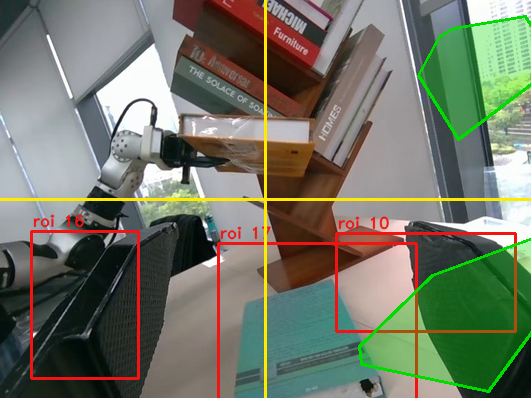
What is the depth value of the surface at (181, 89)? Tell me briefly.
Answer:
Roughly 533 millimeters from the viewpoint.
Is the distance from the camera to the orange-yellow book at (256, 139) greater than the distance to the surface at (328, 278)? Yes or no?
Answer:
No.
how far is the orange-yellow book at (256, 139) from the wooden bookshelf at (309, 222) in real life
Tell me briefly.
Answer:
About 260 millimeters, straight-line.
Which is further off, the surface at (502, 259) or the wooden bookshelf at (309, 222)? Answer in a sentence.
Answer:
The wooden bookshelf at (309, 222) lies farther out.
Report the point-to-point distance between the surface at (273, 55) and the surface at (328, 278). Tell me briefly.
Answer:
Around 388 millimeters.
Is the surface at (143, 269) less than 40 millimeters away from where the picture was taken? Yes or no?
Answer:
No.
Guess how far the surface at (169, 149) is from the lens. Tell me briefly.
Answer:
About 542 millimeters.
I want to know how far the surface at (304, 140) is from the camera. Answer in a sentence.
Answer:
It's about 378 millimeters away.
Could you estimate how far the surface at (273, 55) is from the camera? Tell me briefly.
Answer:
520 millimeters or so.
